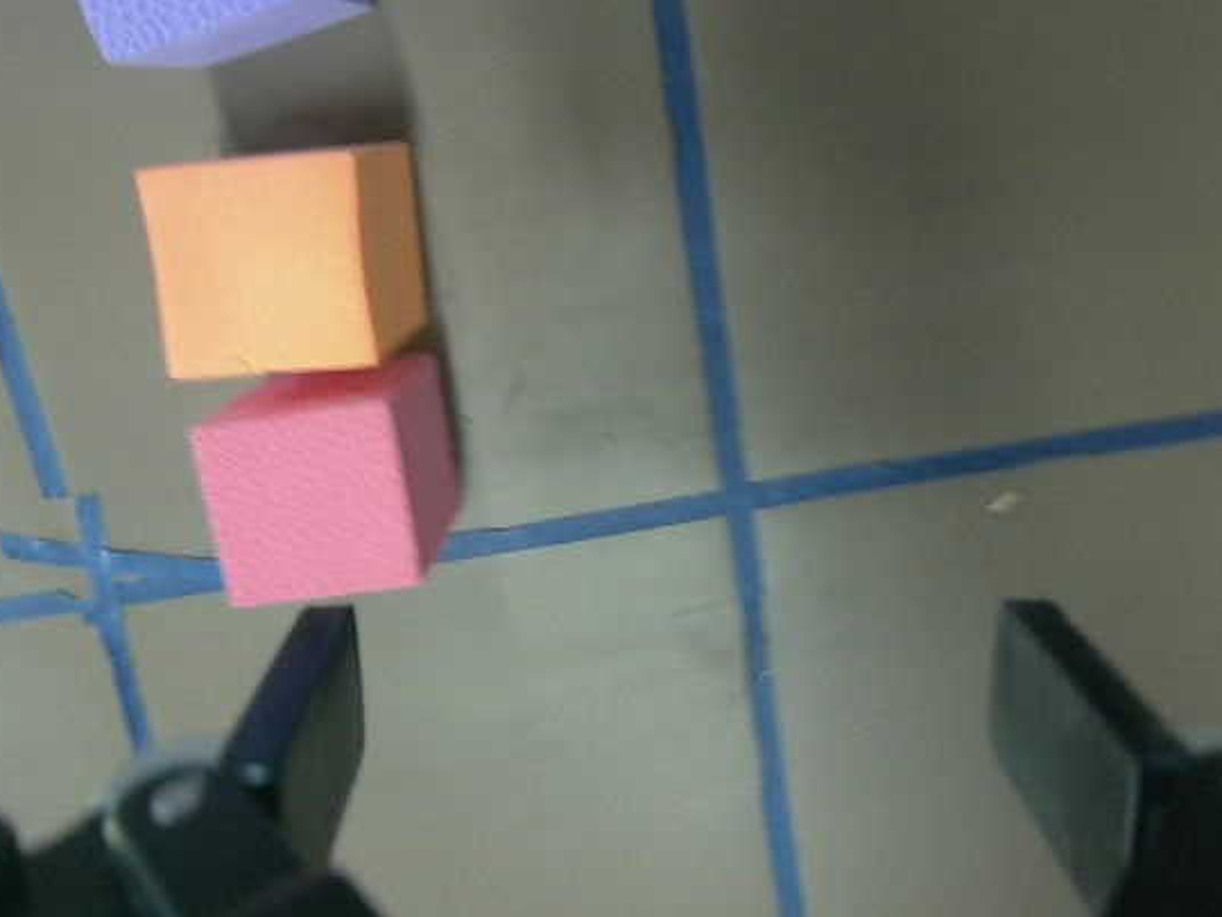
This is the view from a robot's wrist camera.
1. Let's figure out how wide the orange block is.
roughly 80 millimeters
